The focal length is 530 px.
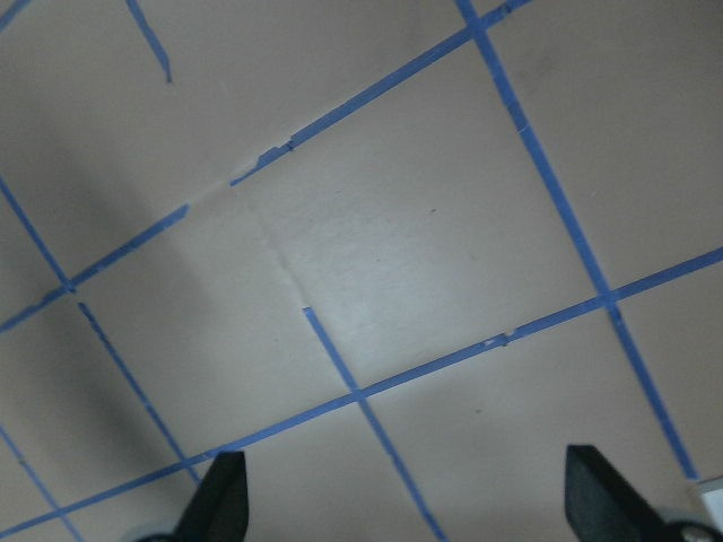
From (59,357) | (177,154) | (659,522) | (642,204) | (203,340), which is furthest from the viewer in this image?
(59,357)

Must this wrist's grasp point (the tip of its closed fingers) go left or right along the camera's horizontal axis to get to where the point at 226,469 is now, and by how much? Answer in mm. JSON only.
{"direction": "left", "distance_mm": 47}

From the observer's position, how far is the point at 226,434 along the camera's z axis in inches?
22.76

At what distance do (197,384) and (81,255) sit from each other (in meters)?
0.182

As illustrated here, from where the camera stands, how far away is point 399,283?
473 millimetres

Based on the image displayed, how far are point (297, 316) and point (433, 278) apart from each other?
0.139m

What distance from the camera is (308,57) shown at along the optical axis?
43.3cm

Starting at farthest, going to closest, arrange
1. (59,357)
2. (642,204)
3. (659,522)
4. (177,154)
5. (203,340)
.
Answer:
(59,357) → (203,340) → (177,154) → (642,204) → (659,522)

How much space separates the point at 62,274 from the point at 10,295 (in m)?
0.085

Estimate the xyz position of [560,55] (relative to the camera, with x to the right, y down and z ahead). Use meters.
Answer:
(0.145, -0.159, 0.387)

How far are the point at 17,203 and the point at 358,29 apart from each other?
40.6 centimetres

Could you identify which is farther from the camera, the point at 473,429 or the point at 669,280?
the point at 473,429

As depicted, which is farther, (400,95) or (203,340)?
(203,340)

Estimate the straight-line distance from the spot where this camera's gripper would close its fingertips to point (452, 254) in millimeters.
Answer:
308

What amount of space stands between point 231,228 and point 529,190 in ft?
0.889

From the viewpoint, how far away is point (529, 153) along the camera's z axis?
41.3 centimetres

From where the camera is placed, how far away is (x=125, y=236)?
53.2 cm

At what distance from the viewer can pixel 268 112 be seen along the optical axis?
0.456 metres

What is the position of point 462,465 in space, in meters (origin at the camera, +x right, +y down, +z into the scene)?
(0.097, 0.191, 0.514)

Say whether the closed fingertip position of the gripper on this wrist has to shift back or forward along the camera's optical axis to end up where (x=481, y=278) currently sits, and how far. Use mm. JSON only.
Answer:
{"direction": "forward", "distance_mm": 292}

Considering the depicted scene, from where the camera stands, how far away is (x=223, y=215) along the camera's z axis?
497mm

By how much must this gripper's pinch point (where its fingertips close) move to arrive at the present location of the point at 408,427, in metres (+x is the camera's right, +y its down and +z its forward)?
(0.032, 0.096, 0.356)

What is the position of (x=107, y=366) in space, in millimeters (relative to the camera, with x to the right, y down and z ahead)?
(-288, 108, 592)

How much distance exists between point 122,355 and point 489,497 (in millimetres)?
417

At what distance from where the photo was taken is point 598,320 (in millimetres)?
438

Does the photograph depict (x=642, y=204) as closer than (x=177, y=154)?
Yes

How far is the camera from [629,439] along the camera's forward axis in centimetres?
46.3
